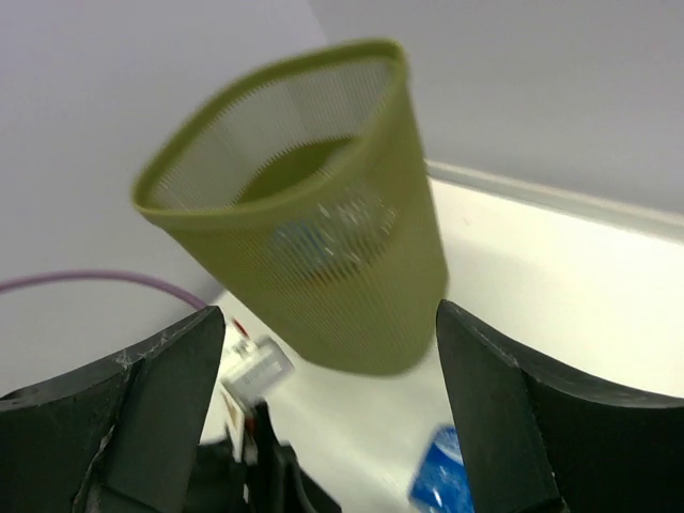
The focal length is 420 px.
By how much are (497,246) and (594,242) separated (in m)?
0.113

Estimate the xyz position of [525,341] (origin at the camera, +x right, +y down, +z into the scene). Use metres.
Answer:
(0.197, 0.089, 0.458)

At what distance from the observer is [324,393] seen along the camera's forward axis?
1.670 feet

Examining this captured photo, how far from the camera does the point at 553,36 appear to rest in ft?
1.515

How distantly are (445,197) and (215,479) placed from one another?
520 millimetres

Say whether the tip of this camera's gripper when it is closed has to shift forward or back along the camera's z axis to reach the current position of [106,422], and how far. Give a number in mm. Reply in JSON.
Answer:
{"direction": "back", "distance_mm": 71}

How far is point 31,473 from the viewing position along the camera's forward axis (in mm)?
61

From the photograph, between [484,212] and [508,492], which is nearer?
[508,492]

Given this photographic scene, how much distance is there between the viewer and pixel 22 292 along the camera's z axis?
0.550 m

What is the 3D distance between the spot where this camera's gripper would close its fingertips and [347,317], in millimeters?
263

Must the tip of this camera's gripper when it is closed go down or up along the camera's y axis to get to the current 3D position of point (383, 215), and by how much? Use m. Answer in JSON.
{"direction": "up", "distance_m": 0.054}

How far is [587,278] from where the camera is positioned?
0.481 m

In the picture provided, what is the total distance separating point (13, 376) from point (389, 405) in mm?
518

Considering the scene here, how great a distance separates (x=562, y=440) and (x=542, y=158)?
60.9 cm

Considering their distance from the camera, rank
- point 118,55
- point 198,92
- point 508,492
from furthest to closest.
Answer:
point 198,92
point 118,55
point 508,492

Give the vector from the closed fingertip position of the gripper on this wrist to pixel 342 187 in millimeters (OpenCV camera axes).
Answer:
(4, -69, 144)

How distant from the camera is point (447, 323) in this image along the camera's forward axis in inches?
5.27

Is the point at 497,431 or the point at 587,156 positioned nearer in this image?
the point at 497,431

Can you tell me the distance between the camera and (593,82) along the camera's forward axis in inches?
18.39

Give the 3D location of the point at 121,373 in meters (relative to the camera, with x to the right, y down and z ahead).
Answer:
(-0.047, 0.024, 0.088)

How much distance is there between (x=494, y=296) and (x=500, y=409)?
448mm

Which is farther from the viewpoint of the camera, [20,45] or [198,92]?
[198,92]

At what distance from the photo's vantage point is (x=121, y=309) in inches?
25.29

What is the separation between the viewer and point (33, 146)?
0.506 metres

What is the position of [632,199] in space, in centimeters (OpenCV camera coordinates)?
(37.0, -7.8, 53.7)

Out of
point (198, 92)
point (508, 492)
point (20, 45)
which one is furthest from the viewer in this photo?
point (198, 92)

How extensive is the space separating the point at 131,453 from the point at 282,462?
0.539ft
